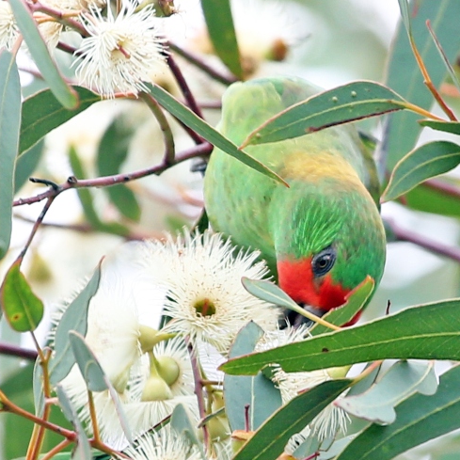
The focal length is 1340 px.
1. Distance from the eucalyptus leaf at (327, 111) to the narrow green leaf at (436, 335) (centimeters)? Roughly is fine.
6
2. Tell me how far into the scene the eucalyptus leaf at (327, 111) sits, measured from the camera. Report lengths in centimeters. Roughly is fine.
30
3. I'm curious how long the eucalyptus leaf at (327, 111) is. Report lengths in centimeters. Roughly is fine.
4
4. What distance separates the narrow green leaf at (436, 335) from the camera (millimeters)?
274
